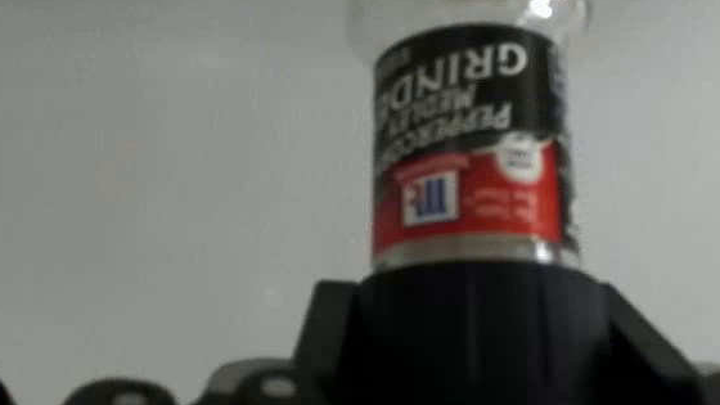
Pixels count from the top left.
farthest of pixel [580, 400] and pixel [282, 162]:
Pixel [282, 162]
pixel [250, 34] distance to camera:
28.7 cm
pixel [88, 253] range from camera:
27.1 cm
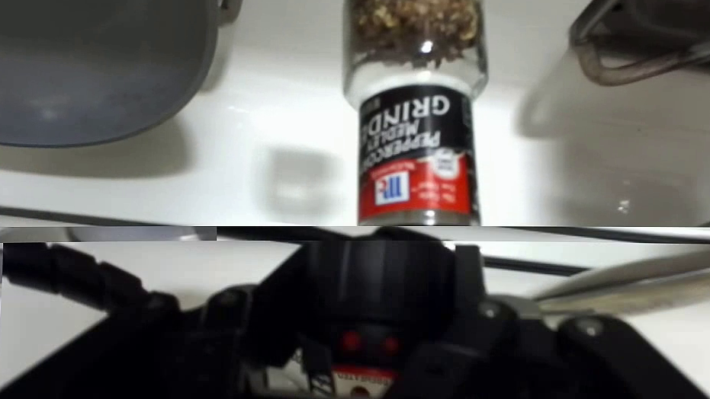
farthest of pixel [49, 175] and pixel [448, 87]:
Pixel [49, 175]
pixel [618, 174] distance to camera:
39.0 cm
pixel [483, 291] range from camera:
13.0 cm
